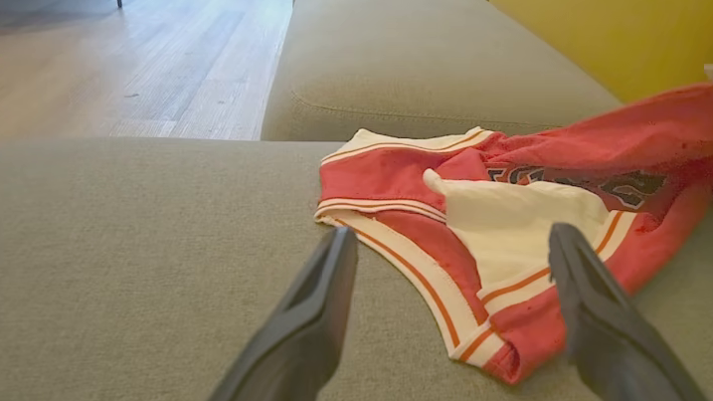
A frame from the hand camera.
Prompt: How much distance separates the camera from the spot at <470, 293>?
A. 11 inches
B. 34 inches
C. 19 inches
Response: A.

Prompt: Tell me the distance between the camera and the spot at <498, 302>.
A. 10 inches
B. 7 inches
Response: A.

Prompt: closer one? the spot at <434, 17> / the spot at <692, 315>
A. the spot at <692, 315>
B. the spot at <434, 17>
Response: A.

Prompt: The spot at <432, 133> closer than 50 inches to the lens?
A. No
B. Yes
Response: B.

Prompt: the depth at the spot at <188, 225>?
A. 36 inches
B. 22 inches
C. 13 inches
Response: C.

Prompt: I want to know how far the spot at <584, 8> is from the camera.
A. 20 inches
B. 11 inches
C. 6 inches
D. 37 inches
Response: D.

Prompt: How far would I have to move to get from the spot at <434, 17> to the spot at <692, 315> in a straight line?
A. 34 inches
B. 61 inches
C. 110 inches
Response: A.

